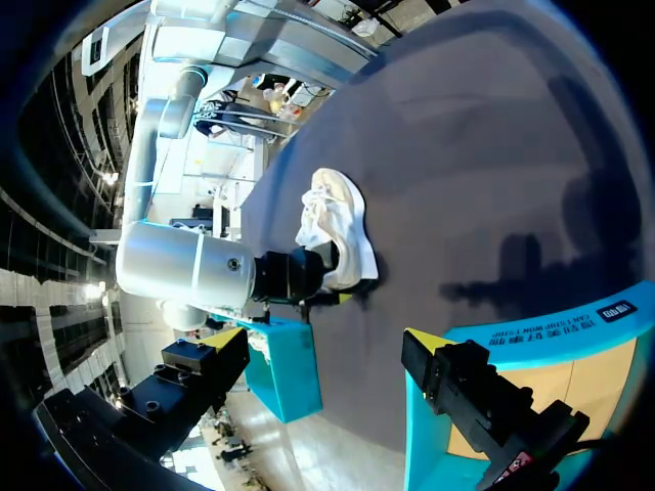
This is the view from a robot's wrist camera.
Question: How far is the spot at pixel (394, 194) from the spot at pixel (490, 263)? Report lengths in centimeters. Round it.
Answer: 21 centimeters

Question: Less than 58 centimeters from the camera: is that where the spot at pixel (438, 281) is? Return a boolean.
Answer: True

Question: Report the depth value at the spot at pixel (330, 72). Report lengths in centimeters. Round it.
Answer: 67 centimeters

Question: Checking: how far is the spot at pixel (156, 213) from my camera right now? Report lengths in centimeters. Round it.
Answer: 400 centimeters

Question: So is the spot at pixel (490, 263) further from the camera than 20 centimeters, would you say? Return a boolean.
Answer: True

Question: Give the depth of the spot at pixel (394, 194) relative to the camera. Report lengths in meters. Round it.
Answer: 0.38 meters

